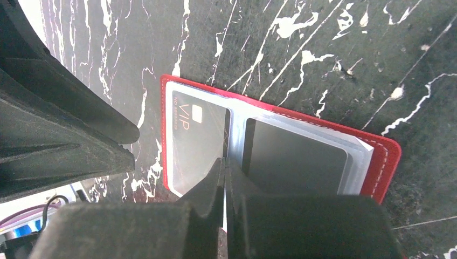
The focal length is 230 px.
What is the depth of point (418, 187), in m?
0.090
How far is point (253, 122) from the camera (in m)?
0.127
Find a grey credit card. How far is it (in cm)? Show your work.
Position in the image: (292, 164)
Opposite edges: (243, 150), (339, 182)
Size in pixels = √((339 - 243)² + (182 - 150)²) = 101 px
Physical size ≈ 5.3 cm
Depth = focal length · physical size / size in pixels = 230 · 5.3 / 101 = 12.1 cm
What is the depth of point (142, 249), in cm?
2.9
